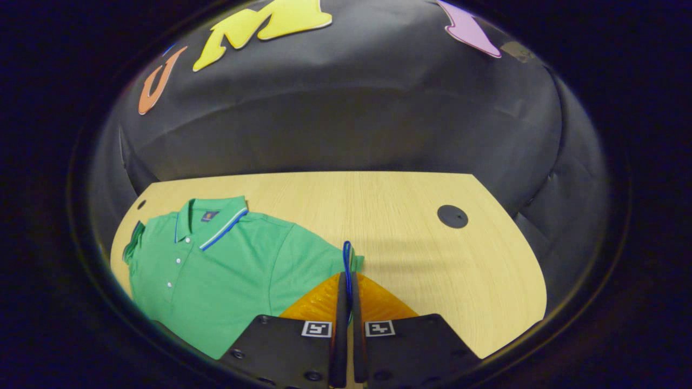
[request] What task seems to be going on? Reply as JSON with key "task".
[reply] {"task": "handling a shirt on a table, perhaps to fold it"}
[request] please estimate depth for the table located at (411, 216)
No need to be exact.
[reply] 24 cm
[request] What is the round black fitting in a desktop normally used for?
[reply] Passing cables through
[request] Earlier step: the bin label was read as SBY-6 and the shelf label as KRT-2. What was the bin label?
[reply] The bin label was SBY-6.
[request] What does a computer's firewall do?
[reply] Filters network traffic
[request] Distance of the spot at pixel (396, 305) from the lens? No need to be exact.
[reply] 9 cm
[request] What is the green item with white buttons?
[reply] It is a short-sleeved polo shirt.
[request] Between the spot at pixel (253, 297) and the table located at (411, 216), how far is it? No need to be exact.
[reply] 24 cm
